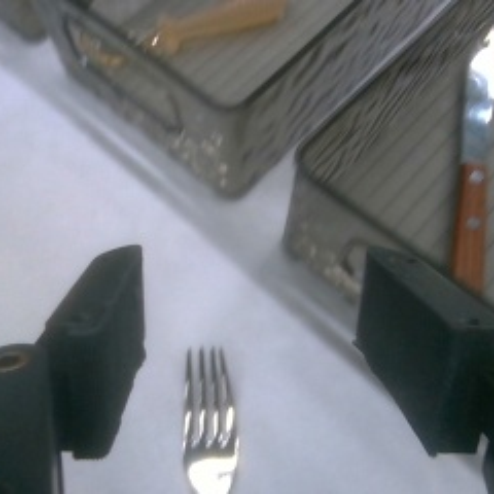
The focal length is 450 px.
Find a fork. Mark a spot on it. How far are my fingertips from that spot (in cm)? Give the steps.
Where the fingertips would meet: pixel (246, 273), depth ≈ 11.2 cm
Fork: pixel (210, 439), depth ≈ 20.0 cm
Ahead = object depth - fingertip depth = 20.0 - 11.2 = 8.8 cm
Right of the fingertips ≈ -0.9 cm
Down from the fingertips ≈ 8.0 cm
Straight-line distance = √(ahead² + right² + down²) = √(8.8² + (-0.9)² + 8.0²) = 11.9 cm
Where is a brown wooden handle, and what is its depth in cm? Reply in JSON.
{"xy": [470, 217], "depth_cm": 22.5}
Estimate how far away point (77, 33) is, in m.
0.229
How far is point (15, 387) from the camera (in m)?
0.060
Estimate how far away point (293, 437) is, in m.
0.199
